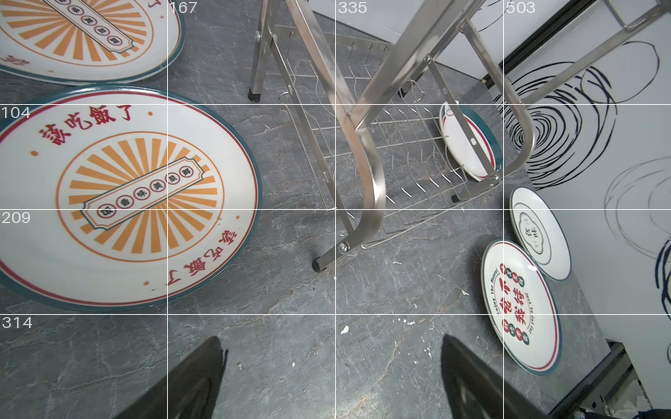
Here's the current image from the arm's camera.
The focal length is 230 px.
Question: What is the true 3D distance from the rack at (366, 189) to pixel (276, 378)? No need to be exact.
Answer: 0.19 meters

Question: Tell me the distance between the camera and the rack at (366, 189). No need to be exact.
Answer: 0.16 meters

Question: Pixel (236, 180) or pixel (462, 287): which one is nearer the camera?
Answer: pixel (236, 180)

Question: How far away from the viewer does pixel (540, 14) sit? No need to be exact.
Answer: 0.60 meters

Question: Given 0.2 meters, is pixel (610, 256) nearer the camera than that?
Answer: no

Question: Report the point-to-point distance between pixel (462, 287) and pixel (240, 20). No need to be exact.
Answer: 0.52 meters

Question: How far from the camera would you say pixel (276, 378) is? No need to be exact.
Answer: 0.22 meters

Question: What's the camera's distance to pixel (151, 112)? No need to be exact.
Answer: 0.24 meters

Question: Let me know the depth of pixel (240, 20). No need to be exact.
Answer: 0.36 meters

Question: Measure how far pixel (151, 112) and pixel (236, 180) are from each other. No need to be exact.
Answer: 0.10 meters

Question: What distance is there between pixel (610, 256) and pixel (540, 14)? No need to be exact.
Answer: 0.58 meters

